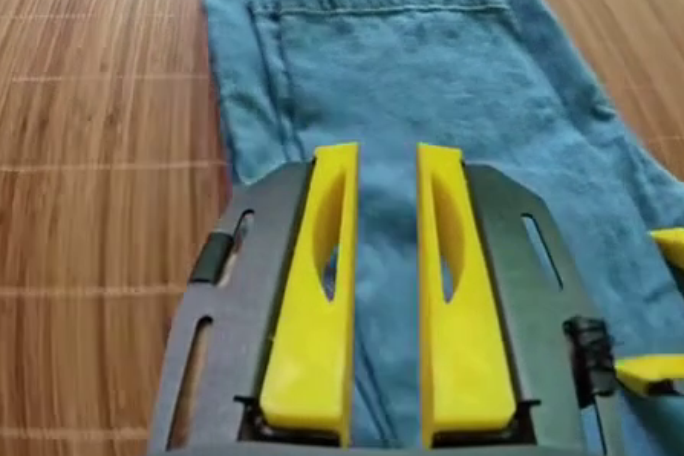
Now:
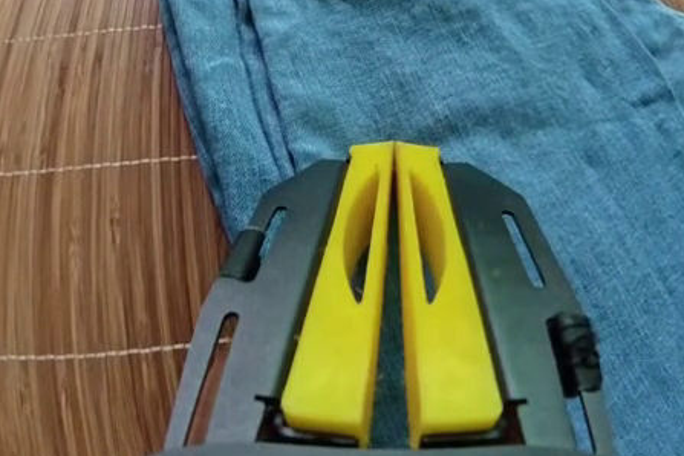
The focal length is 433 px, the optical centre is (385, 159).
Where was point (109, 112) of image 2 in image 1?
hidden
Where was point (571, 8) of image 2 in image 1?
[604, 212]
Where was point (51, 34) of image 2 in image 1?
[148, 286]
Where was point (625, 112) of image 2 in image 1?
[642, 309]
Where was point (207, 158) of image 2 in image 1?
hidden
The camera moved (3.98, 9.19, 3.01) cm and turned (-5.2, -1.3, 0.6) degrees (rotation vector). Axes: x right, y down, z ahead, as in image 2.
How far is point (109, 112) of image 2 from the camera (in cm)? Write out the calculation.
In image 1: hidden, so can't triangulate
Depth ≈ 13.8 cm
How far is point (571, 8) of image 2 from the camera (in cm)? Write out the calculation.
In image 1: (604, 212)
Lens distortion: too large to triangulate
Depth ≈ 21.8 cm
